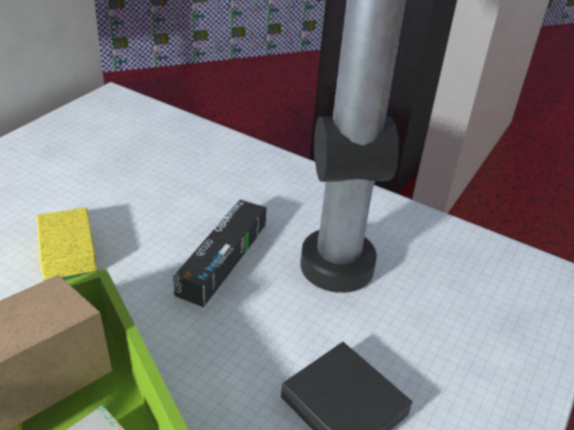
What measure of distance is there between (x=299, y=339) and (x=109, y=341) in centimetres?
22.1

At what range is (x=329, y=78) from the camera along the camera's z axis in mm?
2301

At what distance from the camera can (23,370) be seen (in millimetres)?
597

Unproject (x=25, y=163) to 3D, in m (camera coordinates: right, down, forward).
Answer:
(-0.415, -0.082, 1.017)

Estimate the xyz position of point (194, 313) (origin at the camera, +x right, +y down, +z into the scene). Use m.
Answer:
(-0.113, 0.121, 0.795)

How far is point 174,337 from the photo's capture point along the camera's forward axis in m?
0.76

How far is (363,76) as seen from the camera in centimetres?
66.7

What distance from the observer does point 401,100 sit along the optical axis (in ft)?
7.19

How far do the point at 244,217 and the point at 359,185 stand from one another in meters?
0.20

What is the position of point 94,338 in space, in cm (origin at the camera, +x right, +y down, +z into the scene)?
(-19.0, 12.2, 64.2)

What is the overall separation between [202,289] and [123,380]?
0.14 meters

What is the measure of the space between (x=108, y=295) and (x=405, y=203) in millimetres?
489

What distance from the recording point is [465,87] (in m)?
2.03

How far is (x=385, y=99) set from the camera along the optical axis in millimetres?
695

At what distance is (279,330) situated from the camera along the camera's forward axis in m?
0.78

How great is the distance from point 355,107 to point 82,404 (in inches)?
16.77

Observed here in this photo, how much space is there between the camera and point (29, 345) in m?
0.59
